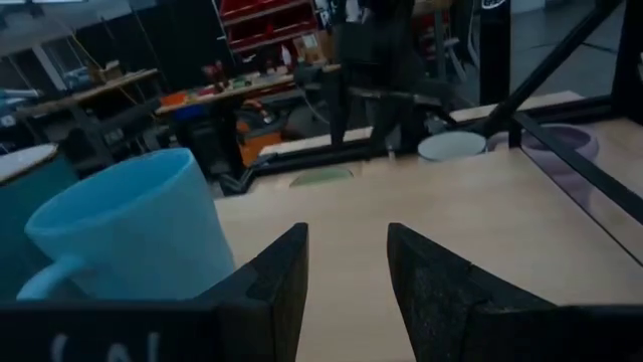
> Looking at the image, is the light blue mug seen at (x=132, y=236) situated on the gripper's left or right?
Left!
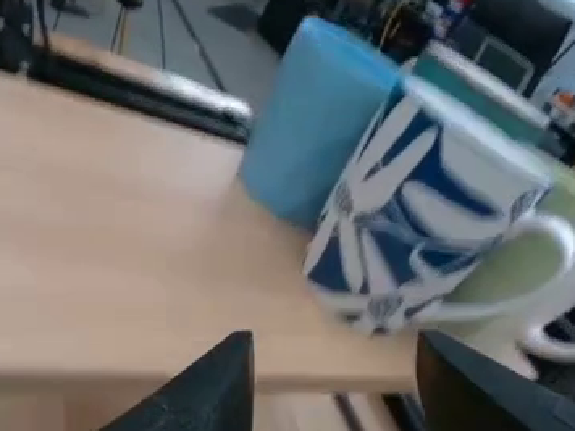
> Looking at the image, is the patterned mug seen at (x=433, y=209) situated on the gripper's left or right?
Right!
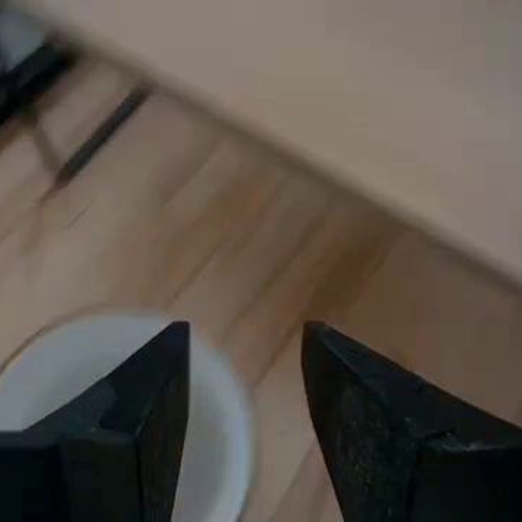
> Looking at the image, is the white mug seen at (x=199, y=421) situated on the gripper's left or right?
Left!
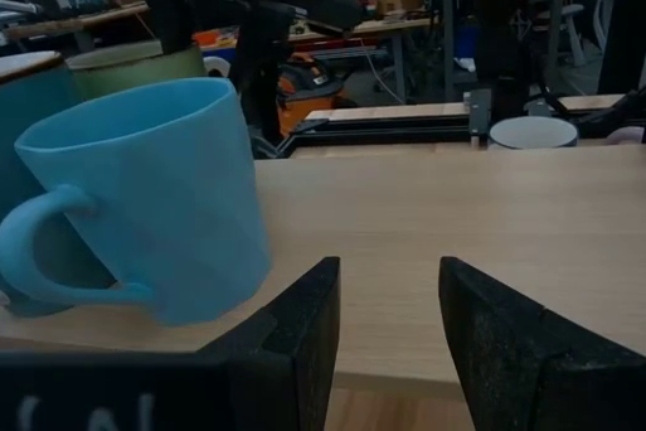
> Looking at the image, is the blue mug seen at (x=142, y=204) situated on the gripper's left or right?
Left!
